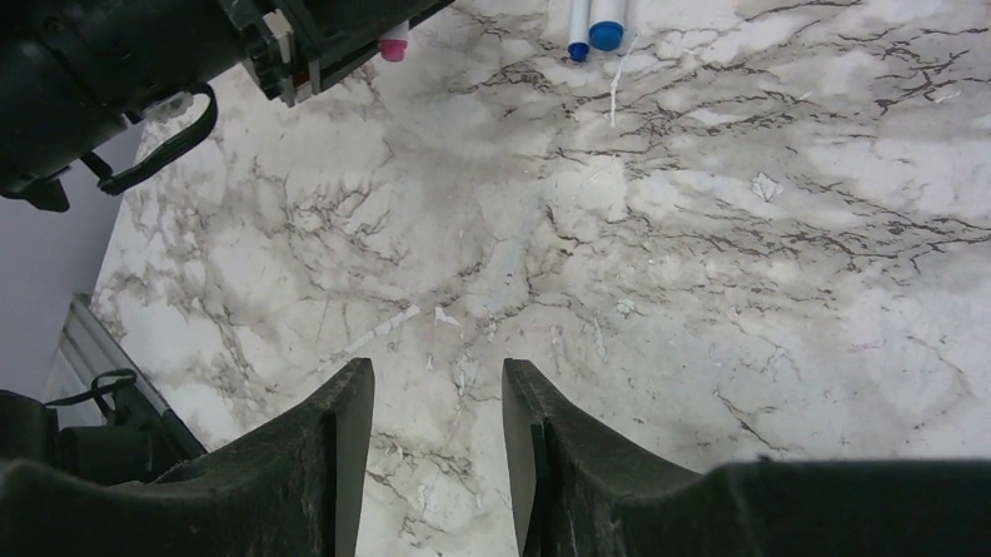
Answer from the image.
How far should the end effector advance along its axis to be level with the blue cap at (606, 31), in mm?
Answer: 163
Test item: indicate whether the blue cap at (606, 31) is located left or right of the gripper.
Answer: right
